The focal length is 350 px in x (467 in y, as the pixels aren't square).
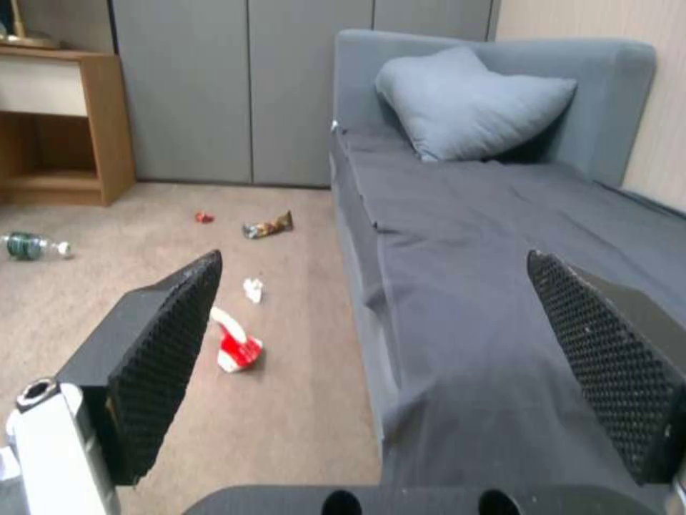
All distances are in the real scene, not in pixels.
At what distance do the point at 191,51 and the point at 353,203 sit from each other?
4.129ft

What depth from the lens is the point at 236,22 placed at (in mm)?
1577

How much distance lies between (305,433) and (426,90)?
2.870 feet

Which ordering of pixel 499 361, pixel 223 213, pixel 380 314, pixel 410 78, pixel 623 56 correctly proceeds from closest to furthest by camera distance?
1. pixel 499 361
2. pixel 380 314
3. pixel 623 56
4. pixel 410 78
5. pixel 223 213

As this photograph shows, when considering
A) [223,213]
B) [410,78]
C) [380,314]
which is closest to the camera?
[380,314]

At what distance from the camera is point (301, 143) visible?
5.887 ft

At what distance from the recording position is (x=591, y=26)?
1130 mm

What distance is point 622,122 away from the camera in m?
0.984

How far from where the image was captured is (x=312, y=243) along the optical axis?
131.1cm

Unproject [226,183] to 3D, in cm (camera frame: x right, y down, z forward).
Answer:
(-60.8, -29.1, 180.8)

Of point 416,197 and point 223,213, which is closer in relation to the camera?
point 416,197

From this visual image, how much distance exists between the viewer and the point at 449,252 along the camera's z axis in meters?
0.525

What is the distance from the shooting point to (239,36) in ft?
5.238

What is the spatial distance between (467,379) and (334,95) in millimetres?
1412

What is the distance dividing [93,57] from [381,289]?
58.81 inches

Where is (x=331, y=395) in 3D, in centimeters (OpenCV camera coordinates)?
(-2.5, 20.8, 71.1)

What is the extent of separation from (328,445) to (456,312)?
33.2 centimetres

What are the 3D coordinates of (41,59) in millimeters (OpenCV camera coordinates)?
(-1085, -535, 1248)

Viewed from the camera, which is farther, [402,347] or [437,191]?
[437,191]

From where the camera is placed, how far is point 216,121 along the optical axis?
1713 mm

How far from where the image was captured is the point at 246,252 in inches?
47.98

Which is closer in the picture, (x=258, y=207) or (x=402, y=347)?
(x=402, y=347)

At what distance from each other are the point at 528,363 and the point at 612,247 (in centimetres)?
38.6
